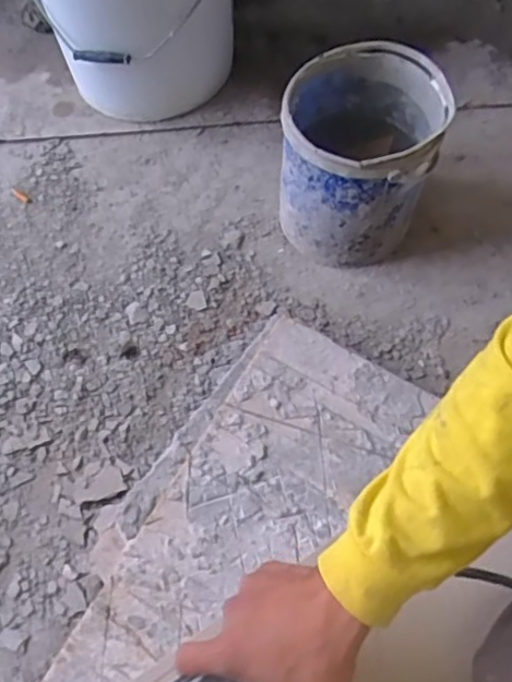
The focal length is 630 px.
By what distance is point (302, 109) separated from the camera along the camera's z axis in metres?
0.717

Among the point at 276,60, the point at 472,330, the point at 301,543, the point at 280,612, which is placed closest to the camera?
the point at 280,612

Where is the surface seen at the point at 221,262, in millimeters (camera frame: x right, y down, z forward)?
(-45, -99, 777)

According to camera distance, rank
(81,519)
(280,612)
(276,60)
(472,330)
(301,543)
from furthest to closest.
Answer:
1. (276,60)
2. (472,330)
3. (81,519)
4. (301,543)
5. (280,612)

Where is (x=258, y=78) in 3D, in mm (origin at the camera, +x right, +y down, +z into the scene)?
(3, -389, 902)

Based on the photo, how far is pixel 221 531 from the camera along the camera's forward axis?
0.585 m

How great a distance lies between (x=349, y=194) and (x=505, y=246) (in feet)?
0.821

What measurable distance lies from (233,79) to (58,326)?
0.451 metres

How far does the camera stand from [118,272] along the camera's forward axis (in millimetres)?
775

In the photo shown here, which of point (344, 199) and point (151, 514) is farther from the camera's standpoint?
point (344, 199)

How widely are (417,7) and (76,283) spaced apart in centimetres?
68.3

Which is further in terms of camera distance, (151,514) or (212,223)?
(212,223)

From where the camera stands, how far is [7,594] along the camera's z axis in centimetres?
61.8

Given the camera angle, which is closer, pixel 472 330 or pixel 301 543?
pixel 301 543

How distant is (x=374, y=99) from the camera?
0.726 meters

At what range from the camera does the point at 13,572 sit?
627 mm

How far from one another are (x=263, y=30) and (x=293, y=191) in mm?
391

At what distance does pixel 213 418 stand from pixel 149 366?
12.4 cm

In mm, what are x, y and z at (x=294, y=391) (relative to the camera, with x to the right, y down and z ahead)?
(37, 49, 652)

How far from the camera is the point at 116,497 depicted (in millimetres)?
655

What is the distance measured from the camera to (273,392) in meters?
0.650

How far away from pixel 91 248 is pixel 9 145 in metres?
0.230

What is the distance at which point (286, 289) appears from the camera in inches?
30.06
